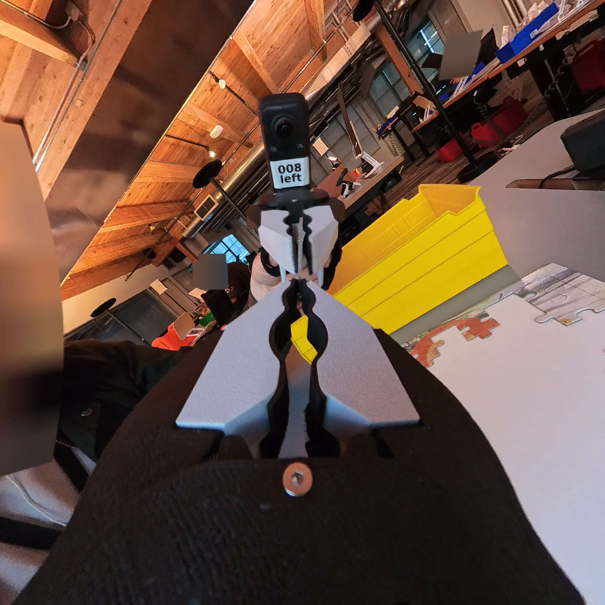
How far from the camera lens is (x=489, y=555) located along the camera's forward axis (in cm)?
4.1

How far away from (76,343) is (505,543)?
1.804ft

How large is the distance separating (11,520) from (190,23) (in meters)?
3.694

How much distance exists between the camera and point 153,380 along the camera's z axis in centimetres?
43.2

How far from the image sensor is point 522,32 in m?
1.745

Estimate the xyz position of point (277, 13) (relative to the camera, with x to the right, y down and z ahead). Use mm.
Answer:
(-391, -4578, 4015)

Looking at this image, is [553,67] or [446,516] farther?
[553,67]

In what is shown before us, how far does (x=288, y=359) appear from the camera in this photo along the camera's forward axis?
0.546m

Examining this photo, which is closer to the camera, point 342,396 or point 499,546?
point 499,546

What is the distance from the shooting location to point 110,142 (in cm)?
292.3

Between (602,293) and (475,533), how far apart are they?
0.266m

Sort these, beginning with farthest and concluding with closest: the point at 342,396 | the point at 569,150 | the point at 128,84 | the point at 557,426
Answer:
the point at 128,84
the point at 569,150
the point at 557,426
the point at 342,396

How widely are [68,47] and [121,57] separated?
50.2 cm

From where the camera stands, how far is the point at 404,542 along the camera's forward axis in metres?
0.042

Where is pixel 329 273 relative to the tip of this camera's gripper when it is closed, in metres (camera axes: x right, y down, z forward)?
(0.027, -0.014, 0.082)

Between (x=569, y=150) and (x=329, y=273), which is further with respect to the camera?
(x=569, y=150)

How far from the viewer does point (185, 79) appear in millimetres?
2865

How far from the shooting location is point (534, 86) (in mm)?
3572

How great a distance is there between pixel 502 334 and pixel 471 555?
0.251 m

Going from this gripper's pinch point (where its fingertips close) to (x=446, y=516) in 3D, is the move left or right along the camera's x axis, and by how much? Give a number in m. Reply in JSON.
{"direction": "right", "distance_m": 0.027}

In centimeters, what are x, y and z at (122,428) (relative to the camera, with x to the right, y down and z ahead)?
(-4.5, 3.1, 6.3)

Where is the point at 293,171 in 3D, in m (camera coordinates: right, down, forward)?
(-0.009, -0.137, 0.266)

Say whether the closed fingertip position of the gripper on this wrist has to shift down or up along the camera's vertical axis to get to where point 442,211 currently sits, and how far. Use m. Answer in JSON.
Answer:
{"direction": "up", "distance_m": 0.133}

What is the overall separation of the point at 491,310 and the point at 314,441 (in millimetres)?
242

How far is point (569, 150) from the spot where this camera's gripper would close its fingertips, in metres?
0.426

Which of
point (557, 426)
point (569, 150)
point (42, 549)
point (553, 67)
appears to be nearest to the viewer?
point (557, 426)

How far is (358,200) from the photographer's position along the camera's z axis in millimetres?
1596
